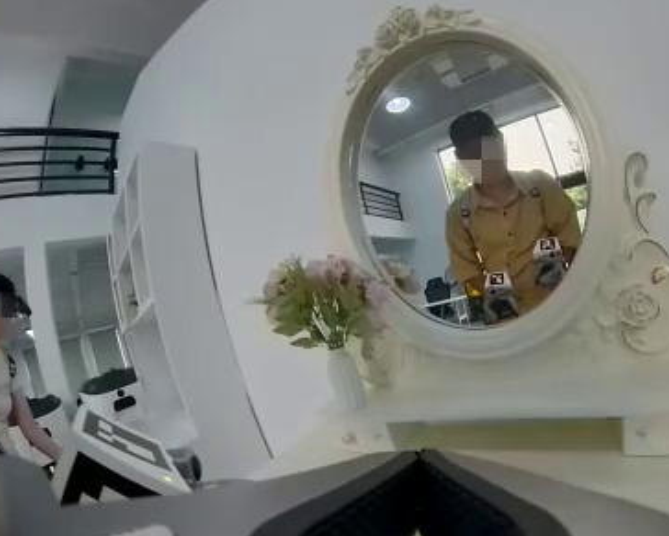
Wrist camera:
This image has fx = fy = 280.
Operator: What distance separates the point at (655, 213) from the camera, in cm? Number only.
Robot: 22.3
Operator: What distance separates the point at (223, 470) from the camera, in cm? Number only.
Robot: 88.4
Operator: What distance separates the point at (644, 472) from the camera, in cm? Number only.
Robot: 13.2
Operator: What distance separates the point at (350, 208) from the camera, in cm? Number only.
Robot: 59.6
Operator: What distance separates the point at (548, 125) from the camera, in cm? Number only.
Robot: 33.9
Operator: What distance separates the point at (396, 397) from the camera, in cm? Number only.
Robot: 49.5
